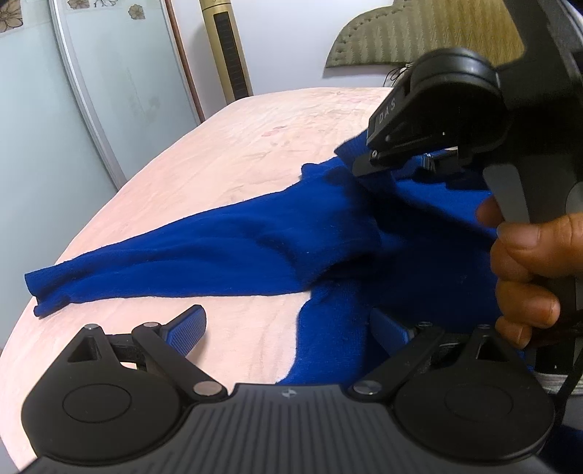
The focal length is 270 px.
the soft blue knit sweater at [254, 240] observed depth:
233 mm.
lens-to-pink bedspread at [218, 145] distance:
454 mm.
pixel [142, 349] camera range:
77 mm.
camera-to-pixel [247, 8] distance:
1002 mm.
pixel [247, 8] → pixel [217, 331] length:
1501 mm.
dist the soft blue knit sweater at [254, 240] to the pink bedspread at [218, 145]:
294 mm.
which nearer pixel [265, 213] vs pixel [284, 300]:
Pixel [284, 300].
